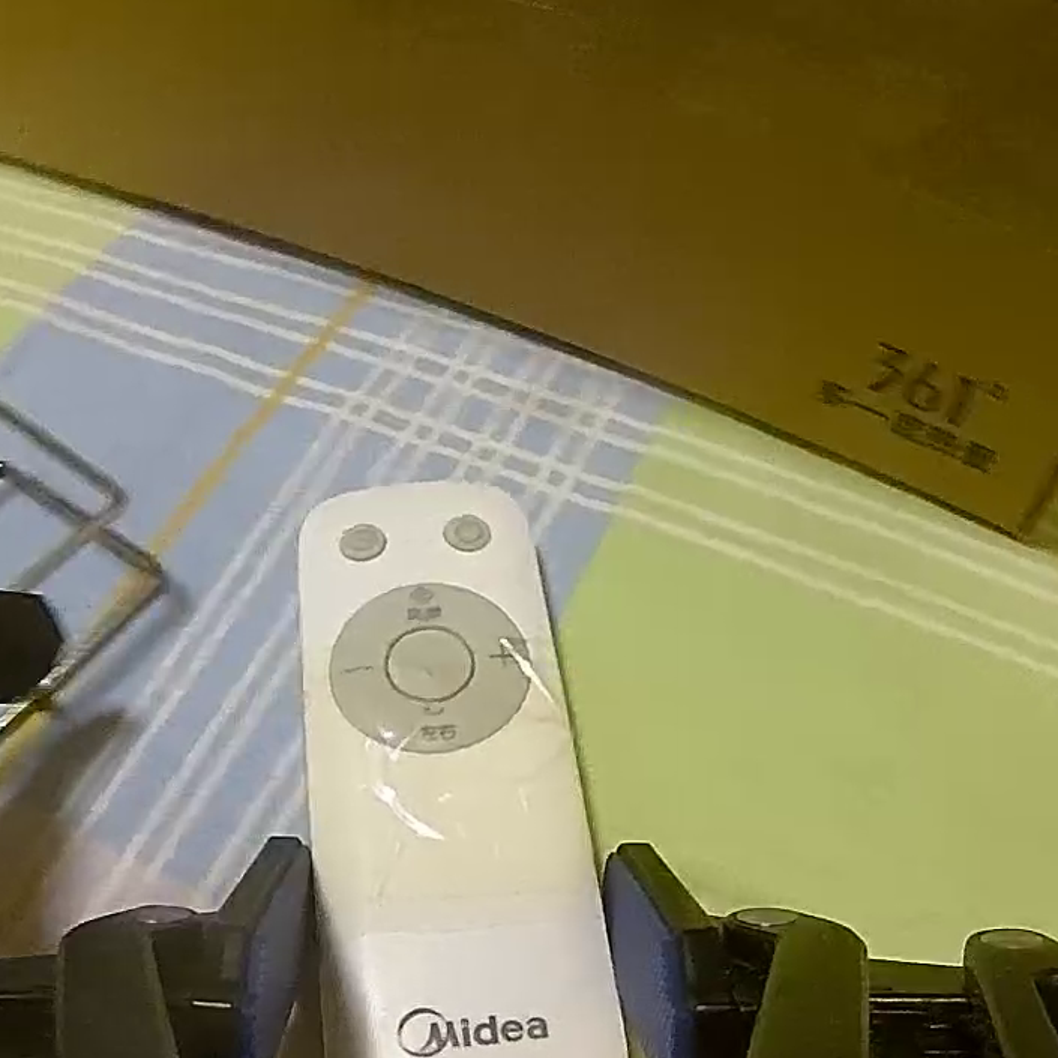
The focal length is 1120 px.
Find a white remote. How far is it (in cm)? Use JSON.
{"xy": [465, 967], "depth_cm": 13.2}
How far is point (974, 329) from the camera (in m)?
0.17
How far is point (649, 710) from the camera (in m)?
0.19
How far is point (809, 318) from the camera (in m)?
0.19
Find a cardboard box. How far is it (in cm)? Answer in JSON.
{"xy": [782, 66], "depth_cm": 15.5}
